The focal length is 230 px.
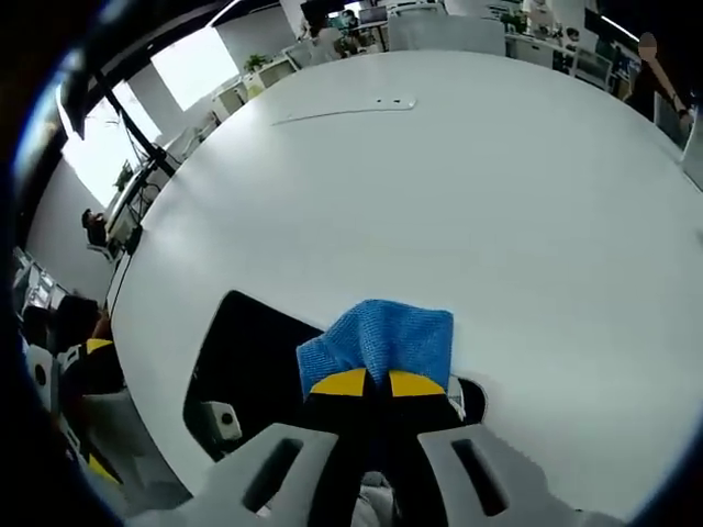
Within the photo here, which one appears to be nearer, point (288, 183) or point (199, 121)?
point (288, 183)

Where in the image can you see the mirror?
(246, 339)

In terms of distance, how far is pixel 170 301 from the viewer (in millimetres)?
221

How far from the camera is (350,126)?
283 millimetres

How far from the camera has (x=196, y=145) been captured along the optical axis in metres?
3.289

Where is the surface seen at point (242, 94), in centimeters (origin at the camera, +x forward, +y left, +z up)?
(325.7, 249.3, 352.5)

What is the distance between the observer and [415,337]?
10.9 cm

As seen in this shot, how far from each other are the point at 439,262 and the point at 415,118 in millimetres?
223

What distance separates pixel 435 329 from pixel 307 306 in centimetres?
9.8

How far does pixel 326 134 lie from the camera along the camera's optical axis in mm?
289

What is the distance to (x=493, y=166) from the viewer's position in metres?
0.189

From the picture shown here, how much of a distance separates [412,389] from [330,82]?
659 millimetres

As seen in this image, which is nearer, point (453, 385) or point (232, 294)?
point (453, 385)

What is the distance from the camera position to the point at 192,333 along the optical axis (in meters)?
0.187

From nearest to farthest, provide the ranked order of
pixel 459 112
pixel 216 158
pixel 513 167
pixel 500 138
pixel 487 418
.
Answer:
pixel 487 418
pixel 513 167
pixel 500 138
pixel 459 112
pixel 216 158

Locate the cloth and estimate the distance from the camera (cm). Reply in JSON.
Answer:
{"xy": [379, 343], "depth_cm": 10.4}

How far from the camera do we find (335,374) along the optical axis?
0.098 meters

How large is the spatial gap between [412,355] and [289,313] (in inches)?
4.03

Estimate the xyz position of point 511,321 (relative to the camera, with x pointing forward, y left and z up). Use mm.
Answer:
(126, -97, -36)
